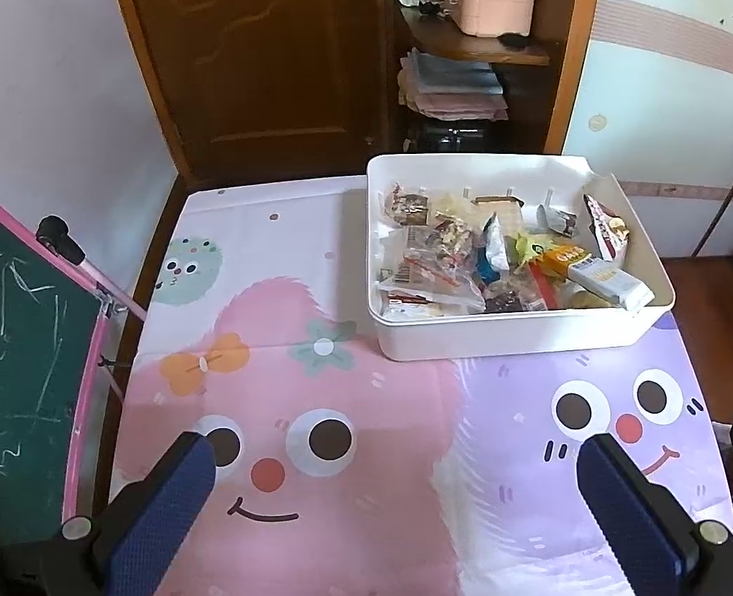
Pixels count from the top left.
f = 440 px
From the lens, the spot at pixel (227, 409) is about 16.4 inches away.
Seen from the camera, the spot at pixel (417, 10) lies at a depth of 40.1 inches.
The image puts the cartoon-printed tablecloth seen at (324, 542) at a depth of 13.2 inches.
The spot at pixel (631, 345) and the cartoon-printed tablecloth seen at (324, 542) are 15.1 inches apart.
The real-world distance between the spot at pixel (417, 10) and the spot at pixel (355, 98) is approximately 17.8 inches.
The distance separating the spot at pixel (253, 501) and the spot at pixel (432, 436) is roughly 7.1 inches.
